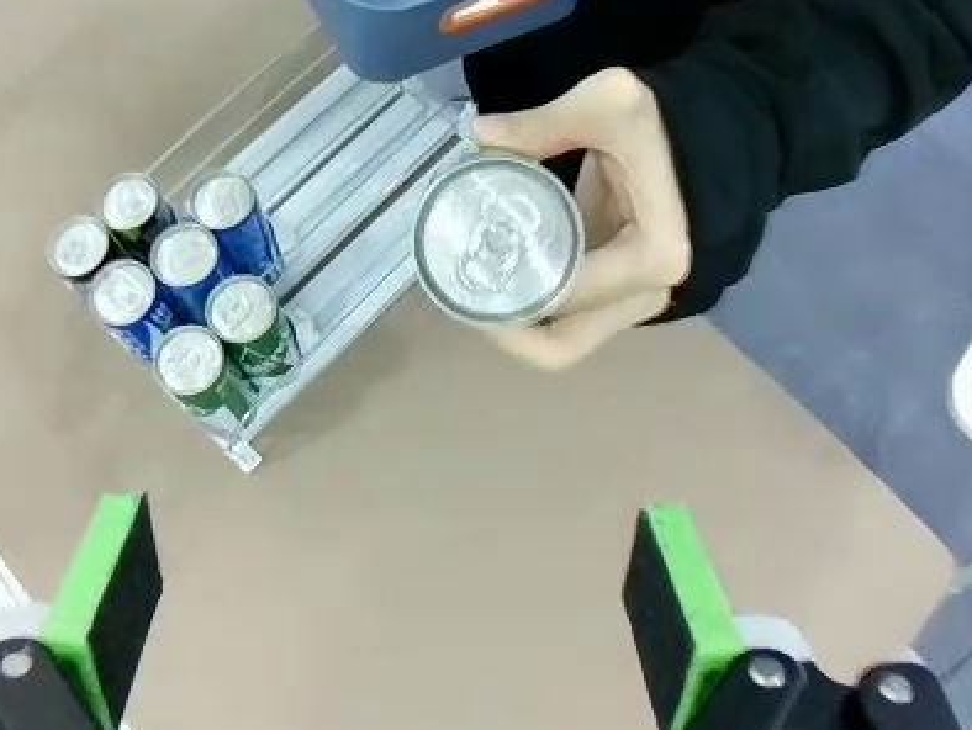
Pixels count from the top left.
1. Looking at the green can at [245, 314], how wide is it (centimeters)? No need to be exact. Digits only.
5
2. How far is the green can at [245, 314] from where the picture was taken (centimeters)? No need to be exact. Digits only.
63
